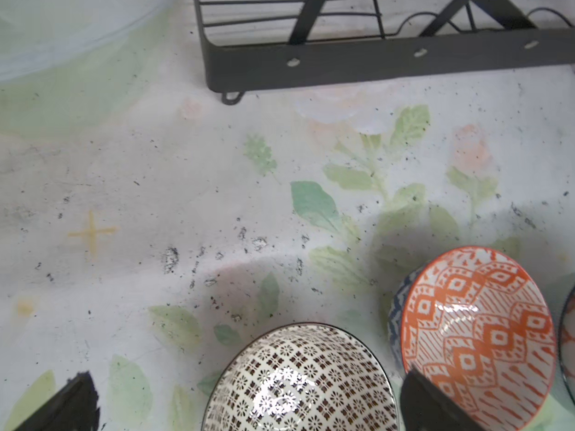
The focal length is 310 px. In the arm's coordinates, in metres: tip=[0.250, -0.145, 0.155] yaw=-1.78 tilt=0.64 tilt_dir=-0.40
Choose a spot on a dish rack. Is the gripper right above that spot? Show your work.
Dish rack: at (308, 17)
Going straight down, the gripper lands at: (220, 320)
Error right in the picture ≈ 0.044 m
Error up in the picture ≈ 0.169 m
Picture right, in the arm's axes = (cos(yaw), sin(yaw)) = (cos(-1.78), sin(-1.78)) = (-0.208, -0.978)
Picture up, in the arm's axes = (-sin(yaw), cos(yaw)) = (0.978, -0.208)
Move = error right × picture right + error up × picture up = 0.044 × (-0.208, -0.978) + 0.169 × (0.978, -0.208) = (0.156, -0.078) m
Goal = tip + move = (0.250, -0.145) + (0.156, -0.078) = (0.406, -0.223) m
Length of the move = √(0.156² + (-0.078)²) = 0.174 m
Lined up (within 0.02 m)? 0.174 ≥ 0.02, so no
